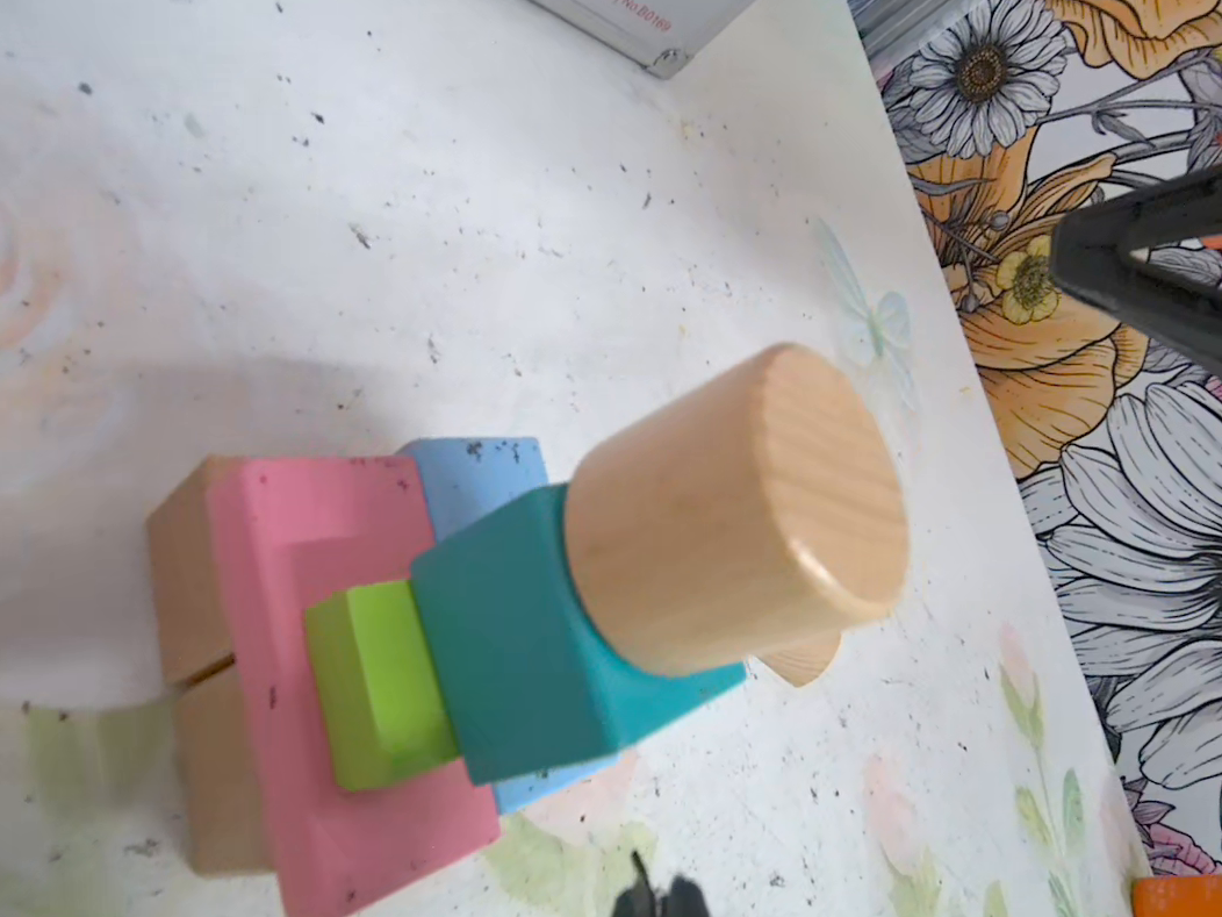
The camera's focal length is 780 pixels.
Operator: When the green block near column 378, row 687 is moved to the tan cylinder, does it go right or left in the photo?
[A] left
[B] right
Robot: [B]
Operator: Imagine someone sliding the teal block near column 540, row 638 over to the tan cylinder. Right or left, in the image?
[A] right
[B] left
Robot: [A]
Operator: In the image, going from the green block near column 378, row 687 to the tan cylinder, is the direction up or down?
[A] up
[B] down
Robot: [A]
